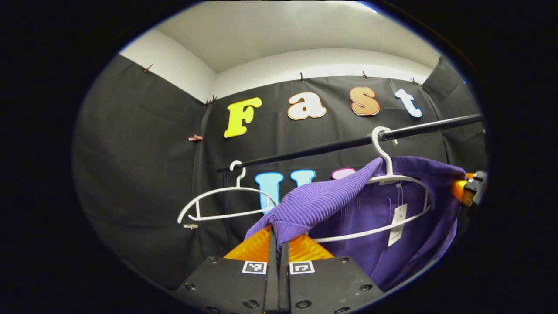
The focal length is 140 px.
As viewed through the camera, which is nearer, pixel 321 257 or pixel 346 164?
pixel 321 257

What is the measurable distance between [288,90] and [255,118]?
32.4 cm

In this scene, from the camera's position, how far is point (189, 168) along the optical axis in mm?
838

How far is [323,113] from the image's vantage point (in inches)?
28.36

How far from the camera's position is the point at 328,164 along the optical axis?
640 mm

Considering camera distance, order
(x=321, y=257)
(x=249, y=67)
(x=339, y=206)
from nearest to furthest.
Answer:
(x=321, y=257) < (x=339, y=206) < (x=249, y=67)

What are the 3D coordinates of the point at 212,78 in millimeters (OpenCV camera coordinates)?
(-1120, -1569, 1802)

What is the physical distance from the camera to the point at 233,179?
0.769 meters

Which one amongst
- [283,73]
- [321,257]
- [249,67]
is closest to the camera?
[321,257]

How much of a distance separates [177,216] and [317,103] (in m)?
1.161

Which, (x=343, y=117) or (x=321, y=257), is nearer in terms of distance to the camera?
(x=321, y=257)

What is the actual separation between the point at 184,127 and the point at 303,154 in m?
0.990

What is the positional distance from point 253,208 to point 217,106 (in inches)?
37.44

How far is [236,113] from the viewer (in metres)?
0.913

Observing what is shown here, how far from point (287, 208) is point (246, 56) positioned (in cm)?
262.2

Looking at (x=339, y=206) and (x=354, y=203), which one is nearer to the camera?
(x=339, y=206)

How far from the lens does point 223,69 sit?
1.893m

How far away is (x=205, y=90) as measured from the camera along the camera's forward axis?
5.287ft

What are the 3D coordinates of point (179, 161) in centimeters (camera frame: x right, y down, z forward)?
(-66.6, 1.3, 76.5)

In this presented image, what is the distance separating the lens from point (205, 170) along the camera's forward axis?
87.1 centimetres

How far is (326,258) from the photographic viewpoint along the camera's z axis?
0.067 meters

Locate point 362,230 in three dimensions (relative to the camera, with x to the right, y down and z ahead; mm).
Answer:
(121, 117, 150)

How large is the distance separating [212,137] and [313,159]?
28.71 inches
